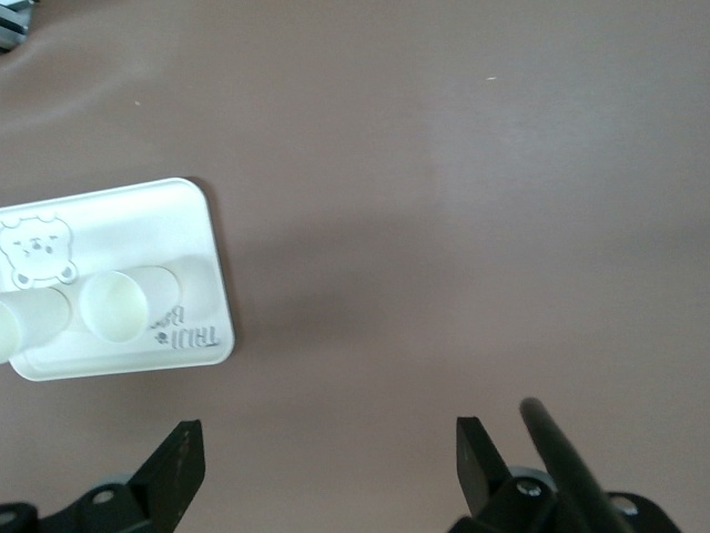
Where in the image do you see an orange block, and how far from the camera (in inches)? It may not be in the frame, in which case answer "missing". missing
